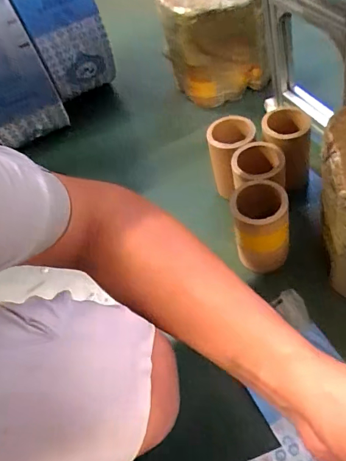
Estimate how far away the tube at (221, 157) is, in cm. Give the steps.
Endpoints: (249, 118), (218, 193)
Actual span ≈ 16.7 cm
Apparent span = √((249 − 218)² + (193 − 118)²) = 81 px
Focal length ≈ 410 px
Distance = focal length × actual span ÷ apparent span = 410 × 16.7 ÷ 81 = 84.5 cm
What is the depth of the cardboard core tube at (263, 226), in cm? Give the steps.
Endpoints: (258, 180), (261, 273)
Actual span ≈ 16.7 cm
Apparent span = √((261 − 258)² + (273 − 180)²) = 93 px
Distance = focal length × actual span ÷ apparent span = 410 × 16.7 ÷ 93 = 73.6 cm
